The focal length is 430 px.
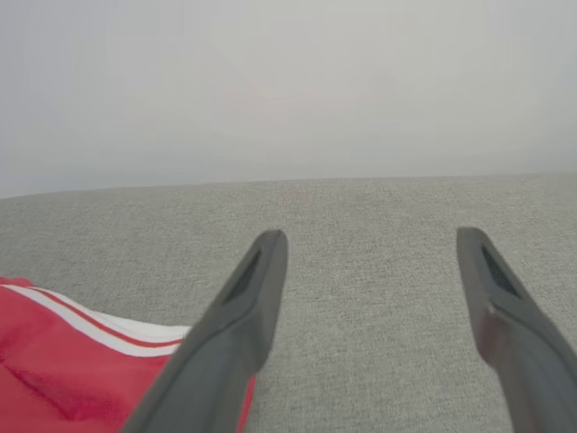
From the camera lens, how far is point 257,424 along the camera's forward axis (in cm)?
22.1

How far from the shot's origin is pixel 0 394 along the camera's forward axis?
0.202 meters

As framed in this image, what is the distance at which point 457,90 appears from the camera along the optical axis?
20.21 inches

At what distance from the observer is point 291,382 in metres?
0.235

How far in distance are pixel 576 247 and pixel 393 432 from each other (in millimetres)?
199

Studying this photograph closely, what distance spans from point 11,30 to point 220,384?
1.786ft

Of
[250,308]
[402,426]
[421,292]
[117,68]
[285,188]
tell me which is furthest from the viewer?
[117,68]

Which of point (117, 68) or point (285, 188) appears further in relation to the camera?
point (117, 68)

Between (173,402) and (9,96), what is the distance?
0.571 m

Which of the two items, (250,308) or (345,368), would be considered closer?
(250,308)

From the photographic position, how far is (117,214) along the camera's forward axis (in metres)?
0.389

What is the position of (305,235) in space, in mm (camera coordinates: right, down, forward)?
(13, 14, 332)

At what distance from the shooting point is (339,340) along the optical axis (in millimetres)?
251

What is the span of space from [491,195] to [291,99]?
275mm

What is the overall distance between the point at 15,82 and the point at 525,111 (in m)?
0.622

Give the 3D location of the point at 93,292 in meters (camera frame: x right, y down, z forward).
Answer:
(-0.122, 0.048, 0.309)

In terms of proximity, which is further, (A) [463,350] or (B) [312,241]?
(B) [312,241]

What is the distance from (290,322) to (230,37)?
0.347 m

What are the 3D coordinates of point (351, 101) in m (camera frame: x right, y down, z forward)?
(0.077, -0.144, 0.527)

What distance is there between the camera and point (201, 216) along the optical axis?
0.372 m

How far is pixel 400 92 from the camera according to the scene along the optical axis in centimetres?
51.6

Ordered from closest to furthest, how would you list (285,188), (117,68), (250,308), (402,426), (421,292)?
(250,308) → (402,426) → (421,292) → (285,188) → (117,68)

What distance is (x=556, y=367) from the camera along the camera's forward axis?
0.063 meters
